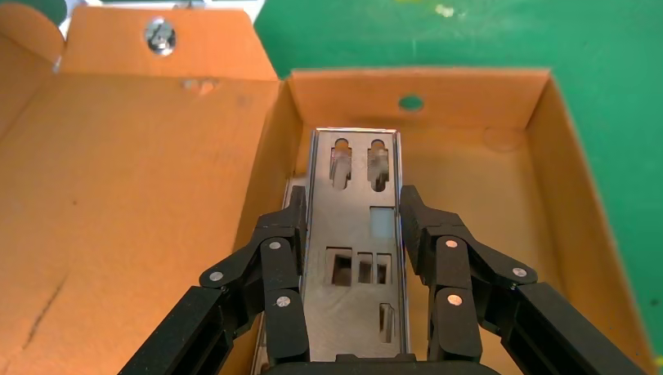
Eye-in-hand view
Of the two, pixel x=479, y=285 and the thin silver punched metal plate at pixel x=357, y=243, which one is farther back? the thin silver punched metal plate at pixel x=357, y=243
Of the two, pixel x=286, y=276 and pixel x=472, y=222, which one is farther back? pixel x=472, y=222
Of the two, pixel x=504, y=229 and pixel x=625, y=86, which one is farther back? pixel x=625, y=86
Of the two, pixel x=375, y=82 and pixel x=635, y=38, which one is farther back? pixel x=635, y=38
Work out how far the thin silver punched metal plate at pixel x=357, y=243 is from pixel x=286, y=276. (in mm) approximately 61 mm
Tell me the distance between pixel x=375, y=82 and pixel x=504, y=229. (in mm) approximately 130 mm
